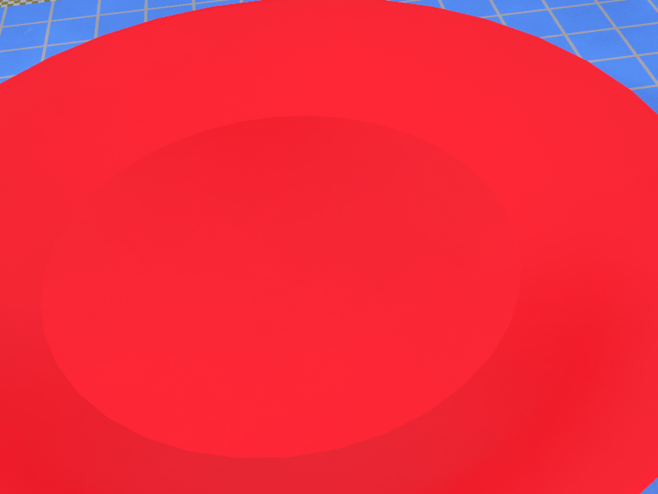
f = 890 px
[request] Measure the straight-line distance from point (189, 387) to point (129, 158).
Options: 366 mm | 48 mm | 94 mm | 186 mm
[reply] 94 mm
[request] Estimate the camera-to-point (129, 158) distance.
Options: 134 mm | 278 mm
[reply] 278 mm
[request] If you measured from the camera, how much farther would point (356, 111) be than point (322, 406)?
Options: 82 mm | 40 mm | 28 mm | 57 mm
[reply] 82 mm
